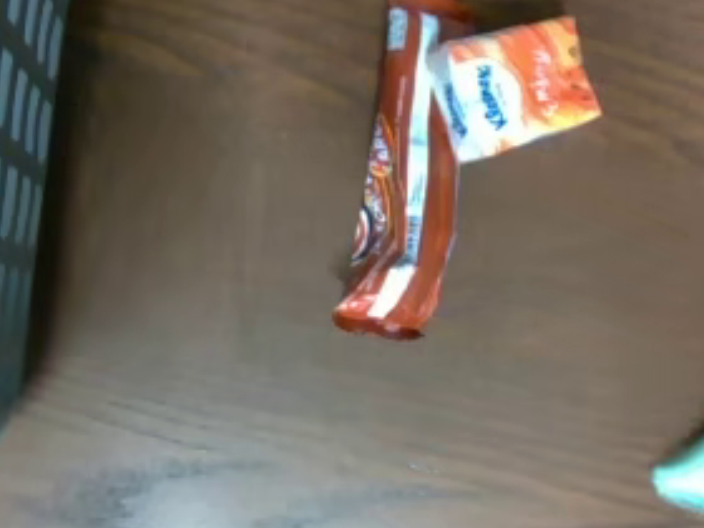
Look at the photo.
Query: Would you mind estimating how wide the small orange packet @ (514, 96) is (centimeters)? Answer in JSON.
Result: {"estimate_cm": 5.0}
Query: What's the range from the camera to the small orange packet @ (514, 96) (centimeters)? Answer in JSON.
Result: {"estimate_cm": 36.4}
